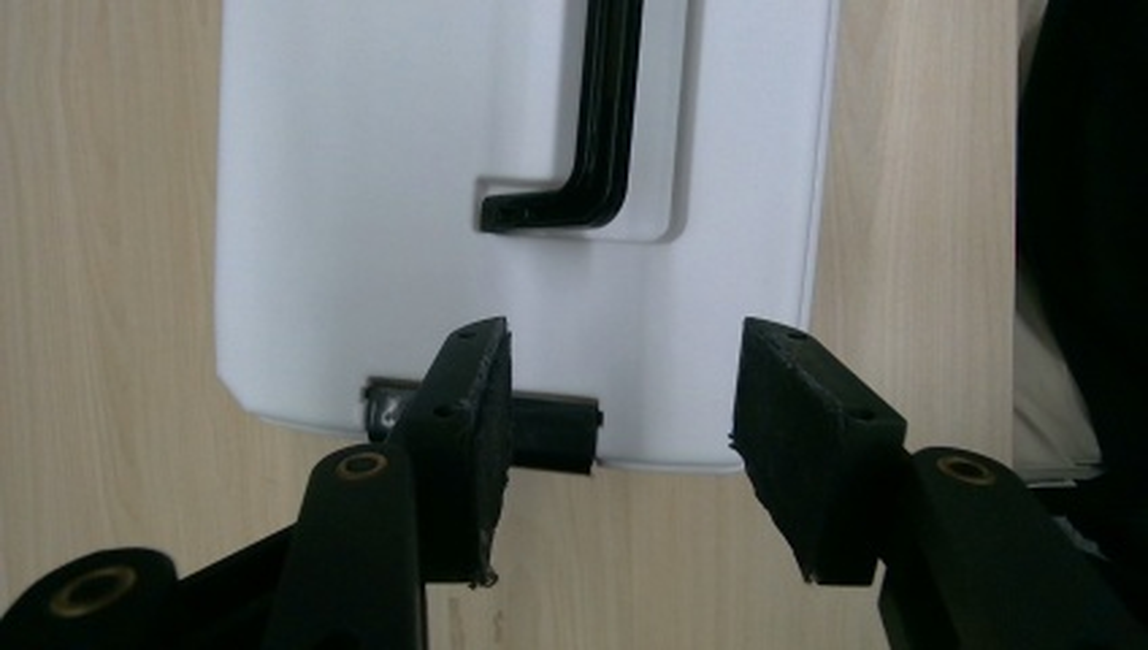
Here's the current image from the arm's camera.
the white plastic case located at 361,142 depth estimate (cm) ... 16.9
